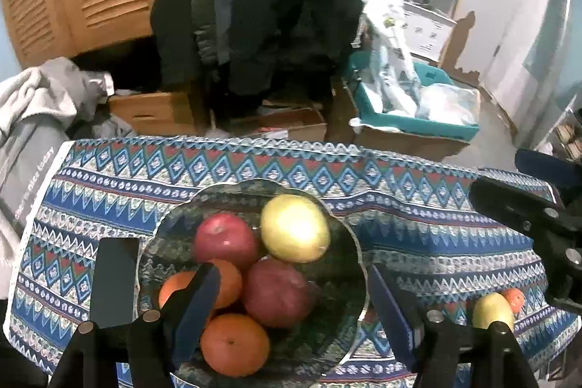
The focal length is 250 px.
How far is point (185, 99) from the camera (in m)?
0.67
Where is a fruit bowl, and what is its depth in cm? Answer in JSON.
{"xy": [315, 346], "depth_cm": 24.0}
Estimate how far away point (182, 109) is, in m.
0.70
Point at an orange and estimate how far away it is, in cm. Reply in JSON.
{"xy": [234, 342], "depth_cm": 19.1}
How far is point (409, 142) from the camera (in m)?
0.54
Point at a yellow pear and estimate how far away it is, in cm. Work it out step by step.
Pixel: (294, 231)
Endpoints: (261, 228), (328, 228)
Span in pixels = 328 - 261 = 67 px
Actual span ≈ 6.8 cm
Distance = focal length × actual span / span in pixels = 250 × 6.8 / 67 = 25.4 cm
